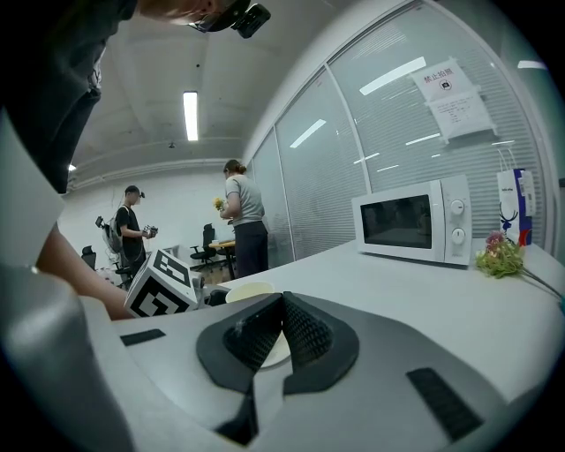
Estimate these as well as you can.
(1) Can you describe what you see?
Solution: Your black gripper fingers are over a white surface with a microwave and a small bunch of artificial-looking flowers, while people stand in an office-like room with glass partitions behind.
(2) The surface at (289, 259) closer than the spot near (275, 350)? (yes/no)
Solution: No.
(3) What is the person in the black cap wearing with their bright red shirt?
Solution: Their shirt is black, not red.
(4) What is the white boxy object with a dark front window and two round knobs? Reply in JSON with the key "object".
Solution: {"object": "microwave"}
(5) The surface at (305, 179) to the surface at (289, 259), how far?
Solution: 1.09 meters
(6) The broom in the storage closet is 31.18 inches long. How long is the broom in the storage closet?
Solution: 31.18 inches
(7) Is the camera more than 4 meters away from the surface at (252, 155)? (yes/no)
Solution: No.
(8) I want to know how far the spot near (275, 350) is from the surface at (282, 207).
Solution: Just about 1.68 meters.
